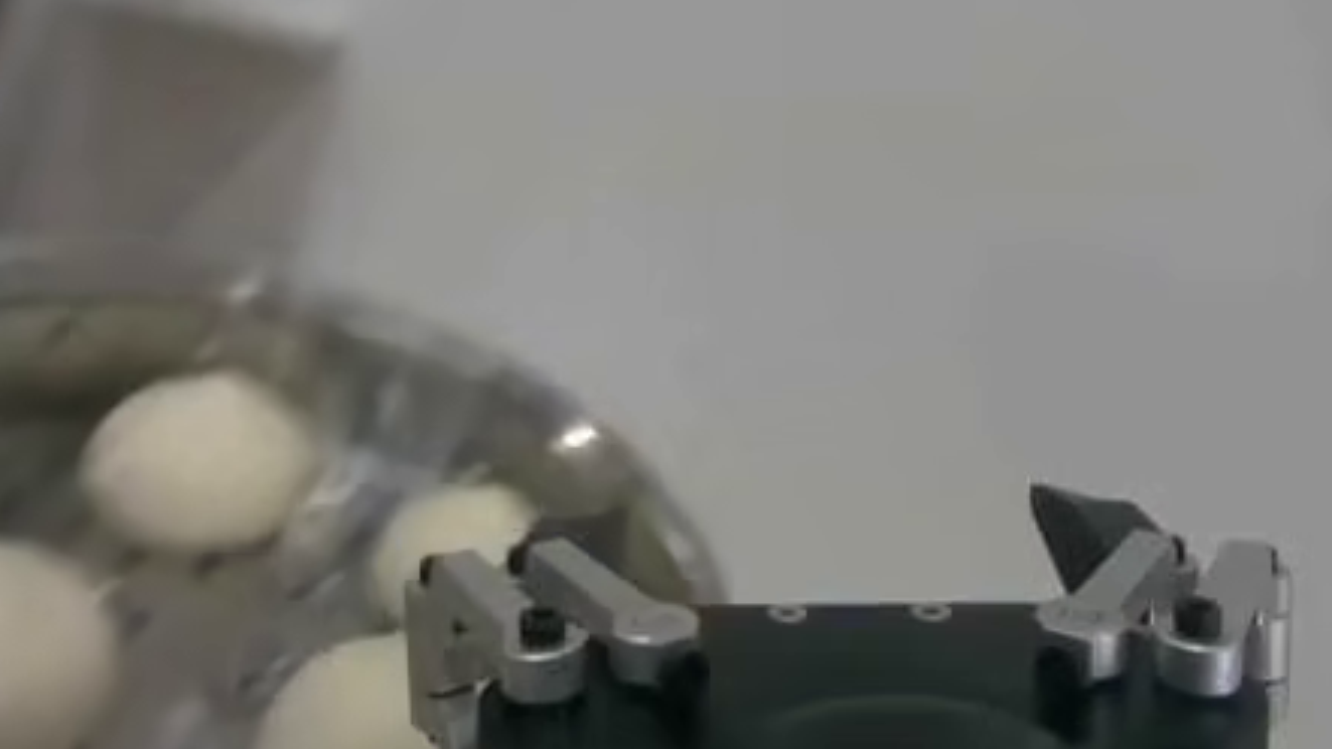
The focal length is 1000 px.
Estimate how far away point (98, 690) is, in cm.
29.9
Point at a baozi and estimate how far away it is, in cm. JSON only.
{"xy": [194, 460], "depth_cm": 36.9}
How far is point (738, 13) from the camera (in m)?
0.680
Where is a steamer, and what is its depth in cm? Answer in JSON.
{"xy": [518, 421], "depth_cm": 44.4}
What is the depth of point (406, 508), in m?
0.416
